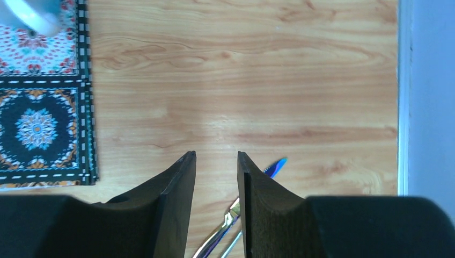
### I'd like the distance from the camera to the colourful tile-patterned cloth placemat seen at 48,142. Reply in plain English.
Somewhere near 286 mm.

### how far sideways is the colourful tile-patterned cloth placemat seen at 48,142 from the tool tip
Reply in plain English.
Around 216 mm left.

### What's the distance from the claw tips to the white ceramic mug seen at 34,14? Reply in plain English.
My estimate: 220 mm.

